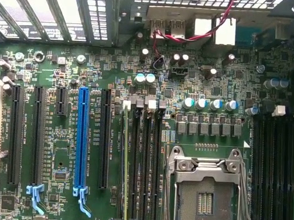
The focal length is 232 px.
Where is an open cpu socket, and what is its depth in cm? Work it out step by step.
Pixel: (205, 199)
Edges: (164, 201), (247, 205)
Size in the image = √((247 - 164)² + (205 - 201)²) = 83 px
Actual size ≈ 7.7 cm
Distance = focal length × actual size / size in the image = 232 × 7.7 / 83 = 21.5 cm
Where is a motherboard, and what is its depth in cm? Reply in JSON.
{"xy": [60, 152], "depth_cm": 21.4}
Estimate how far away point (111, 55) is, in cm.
21.7
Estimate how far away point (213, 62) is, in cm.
21.8
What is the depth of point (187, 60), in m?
0.206
